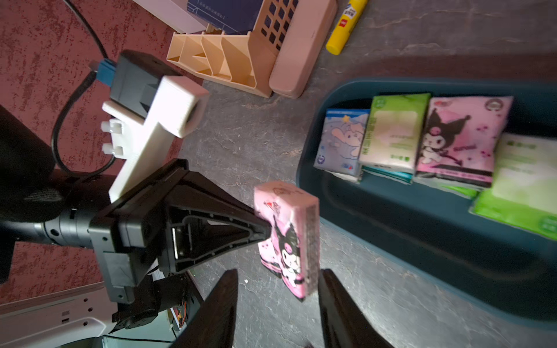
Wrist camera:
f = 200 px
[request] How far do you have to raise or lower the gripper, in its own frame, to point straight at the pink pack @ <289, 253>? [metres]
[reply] Go 0.022 metres down.
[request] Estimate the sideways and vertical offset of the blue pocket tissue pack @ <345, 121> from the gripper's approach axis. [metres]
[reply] Go 0.083 metres right and 0.032 metres up.
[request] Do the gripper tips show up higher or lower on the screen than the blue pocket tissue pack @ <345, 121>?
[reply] In the 2D image, the gripper tips appear lower than the blue pocket tissue pack @ <345, 121>.
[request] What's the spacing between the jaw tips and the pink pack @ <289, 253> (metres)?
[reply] Close to 0.043 metres.
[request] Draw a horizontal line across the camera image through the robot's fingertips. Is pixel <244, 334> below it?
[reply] Yes.
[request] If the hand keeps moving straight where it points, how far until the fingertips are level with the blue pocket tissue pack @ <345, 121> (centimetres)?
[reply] That'd be 17.3 centimetres.
